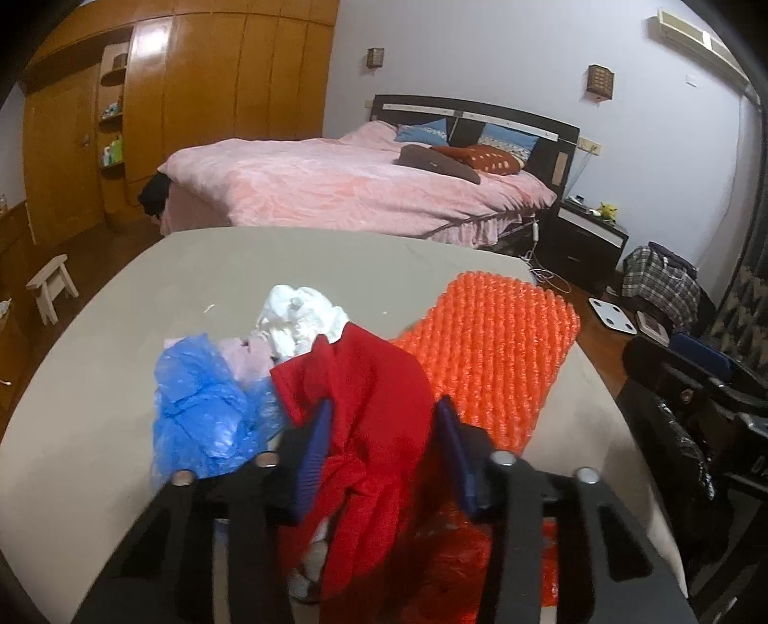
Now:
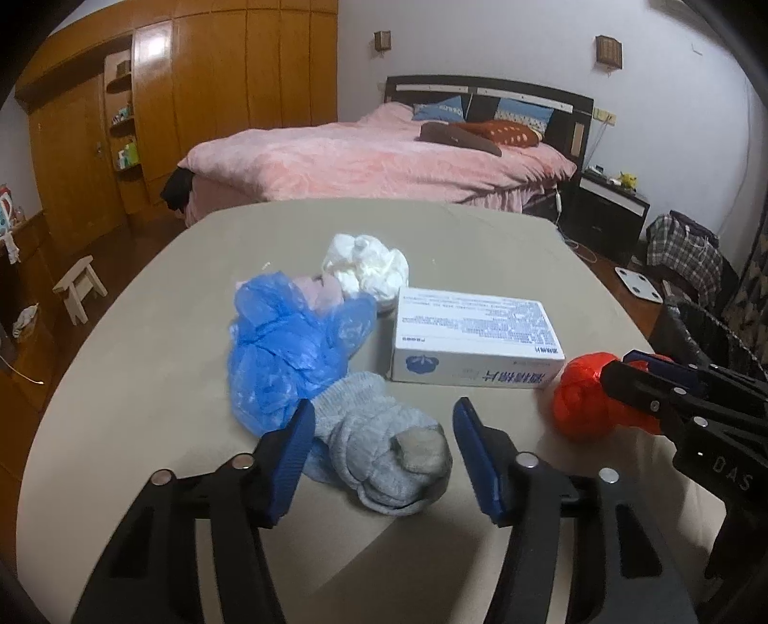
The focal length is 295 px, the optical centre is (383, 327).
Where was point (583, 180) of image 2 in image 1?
[562, 210]
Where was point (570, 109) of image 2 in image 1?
[555, 138]
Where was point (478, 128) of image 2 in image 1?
[459, 153]
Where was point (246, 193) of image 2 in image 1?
[216, 210]
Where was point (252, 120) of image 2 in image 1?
[237, 128]
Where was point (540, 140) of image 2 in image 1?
[522, 168]
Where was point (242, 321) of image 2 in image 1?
[162, 392]
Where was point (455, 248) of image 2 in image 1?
[412, 296]
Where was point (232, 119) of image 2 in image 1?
[217, 125]
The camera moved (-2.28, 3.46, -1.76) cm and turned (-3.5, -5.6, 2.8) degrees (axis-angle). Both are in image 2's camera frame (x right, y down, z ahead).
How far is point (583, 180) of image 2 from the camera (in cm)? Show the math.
Match in image 1: (562, 210)
Lens distortion: too large to triangulate
Depth ≈ 131.5 cm
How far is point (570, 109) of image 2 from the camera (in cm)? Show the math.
Match in image 1: (555, 138)
Lens distortion: too large to triangulate
Depth ≈ 129.4 cm
